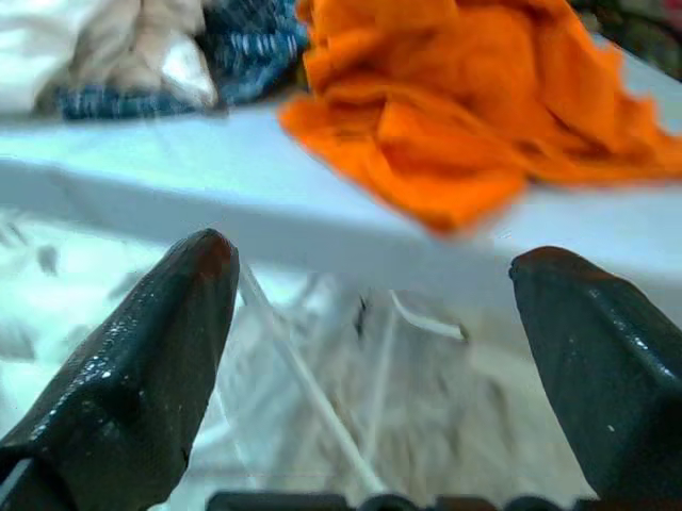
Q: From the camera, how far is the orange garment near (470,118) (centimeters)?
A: 23.4 cm
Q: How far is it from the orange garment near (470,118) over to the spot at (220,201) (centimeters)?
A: 14.0 cm
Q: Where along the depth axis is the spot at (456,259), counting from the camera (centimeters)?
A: 18.0 cm
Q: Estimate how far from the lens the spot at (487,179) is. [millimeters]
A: 210 mm
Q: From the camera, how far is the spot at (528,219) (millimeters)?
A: 197 mm
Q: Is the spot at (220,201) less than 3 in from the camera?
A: no
